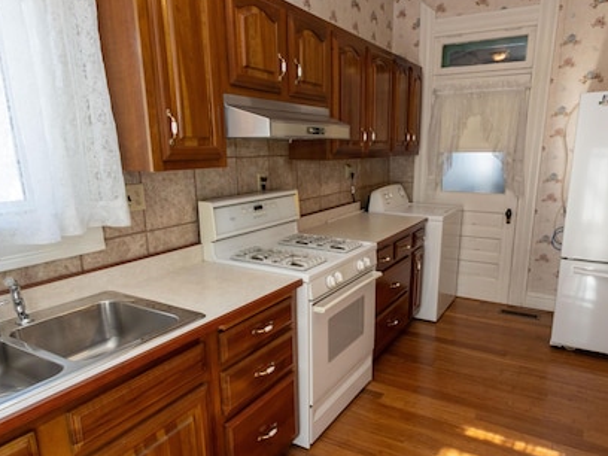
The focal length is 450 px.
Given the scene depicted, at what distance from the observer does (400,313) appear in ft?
10.3

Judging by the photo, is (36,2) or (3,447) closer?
(3,447)

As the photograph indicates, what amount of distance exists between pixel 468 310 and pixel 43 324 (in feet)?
10.7

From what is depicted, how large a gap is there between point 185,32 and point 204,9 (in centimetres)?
14

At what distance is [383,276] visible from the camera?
2.77 meters

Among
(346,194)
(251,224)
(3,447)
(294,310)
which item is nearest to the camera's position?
(3,447)

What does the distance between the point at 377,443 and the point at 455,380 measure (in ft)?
2.67

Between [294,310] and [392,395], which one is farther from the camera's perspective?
[392,395]

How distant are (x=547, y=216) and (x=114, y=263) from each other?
3296 millimetres

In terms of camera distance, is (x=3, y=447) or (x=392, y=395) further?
(x=392, y=395)

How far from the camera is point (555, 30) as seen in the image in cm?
337

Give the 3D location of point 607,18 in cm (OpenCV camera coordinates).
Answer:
(220, -150, 320)

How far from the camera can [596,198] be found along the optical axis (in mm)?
2745

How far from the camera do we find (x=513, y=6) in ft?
11.5

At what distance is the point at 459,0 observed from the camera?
372 centimetres

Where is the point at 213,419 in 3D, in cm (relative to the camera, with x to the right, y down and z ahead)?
(-31, 68, 155)

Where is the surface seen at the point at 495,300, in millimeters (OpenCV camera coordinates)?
(1763, 668, 3935)

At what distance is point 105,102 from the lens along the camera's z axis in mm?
1629

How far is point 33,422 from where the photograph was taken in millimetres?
1041

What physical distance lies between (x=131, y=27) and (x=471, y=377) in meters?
2.55

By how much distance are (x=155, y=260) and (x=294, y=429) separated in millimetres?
996

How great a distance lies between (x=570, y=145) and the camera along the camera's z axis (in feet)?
11.2

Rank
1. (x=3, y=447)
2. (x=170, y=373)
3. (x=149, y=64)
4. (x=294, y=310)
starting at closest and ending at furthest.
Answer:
(x=3, y=447)
(x=170, y=373)
(x=149, y=64)
(x=294, y=310)
